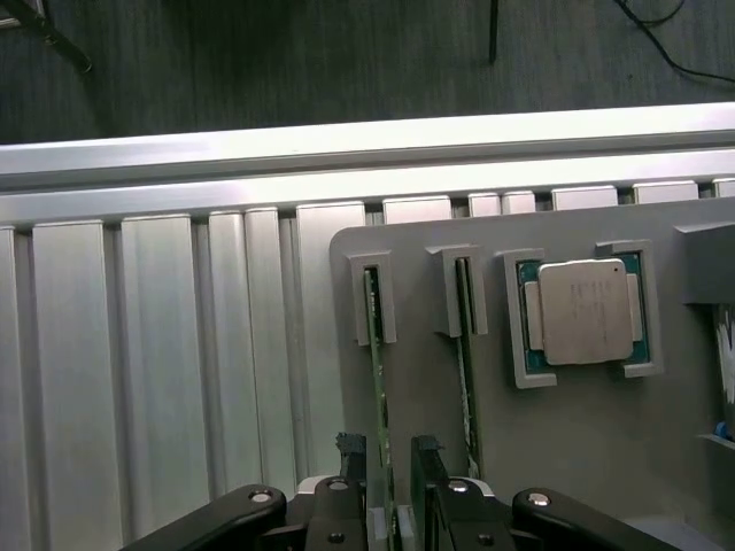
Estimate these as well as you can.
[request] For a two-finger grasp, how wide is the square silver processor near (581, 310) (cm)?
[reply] Around 3.8 centimetres across.
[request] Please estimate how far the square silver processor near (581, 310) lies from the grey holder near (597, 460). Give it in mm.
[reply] Just about 71 millimetres.
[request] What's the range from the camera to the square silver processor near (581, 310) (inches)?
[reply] The depth is 7.4 inches.
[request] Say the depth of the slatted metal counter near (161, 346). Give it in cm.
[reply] 20.2 centimetres or so.
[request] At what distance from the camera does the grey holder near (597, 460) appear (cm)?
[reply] I'd say 20.0 centimetres.
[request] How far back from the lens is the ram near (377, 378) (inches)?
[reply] That's 6.9 inches.
